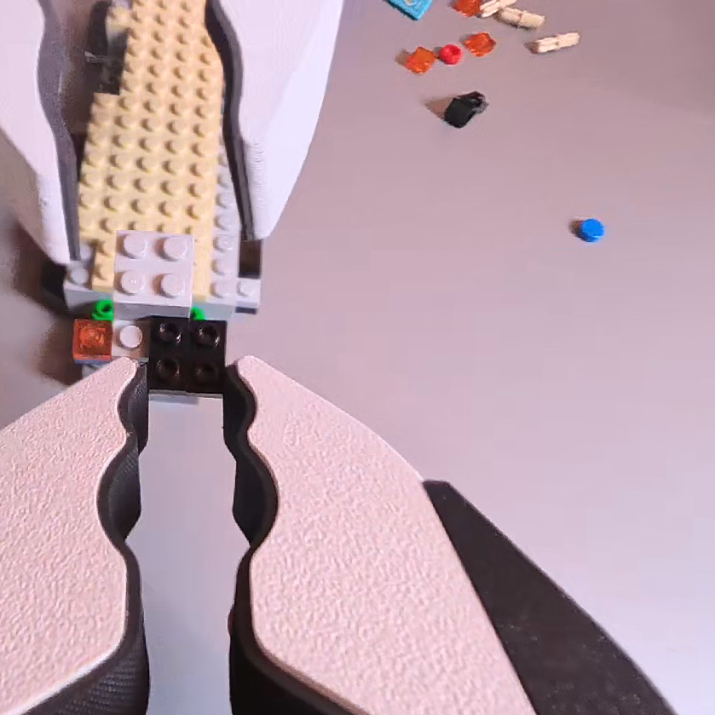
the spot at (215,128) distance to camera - 21.7 cm
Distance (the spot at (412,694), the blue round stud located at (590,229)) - 21.6 cm
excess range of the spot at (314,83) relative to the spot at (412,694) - 6.5 cm
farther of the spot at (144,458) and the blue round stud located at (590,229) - the blue round stud located at (590,229)
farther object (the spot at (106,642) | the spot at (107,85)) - the spot at (107,85)
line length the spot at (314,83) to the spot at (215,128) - 9.3 cm
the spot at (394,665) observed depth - 7.1 cm
